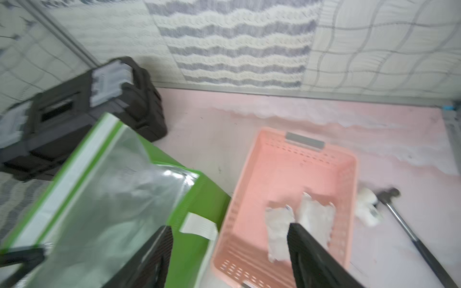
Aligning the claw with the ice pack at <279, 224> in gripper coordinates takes 112 millimetres to the right and 227 millimetres down.
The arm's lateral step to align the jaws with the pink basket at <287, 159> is 152 millimetres to the right.
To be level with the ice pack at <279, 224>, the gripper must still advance 180 millimetres.
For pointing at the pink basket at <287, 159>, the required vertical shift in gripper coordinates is down.
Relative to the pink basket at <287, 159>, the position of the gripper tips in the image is lower.
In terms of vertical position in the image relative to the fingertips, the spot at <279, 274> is further down.
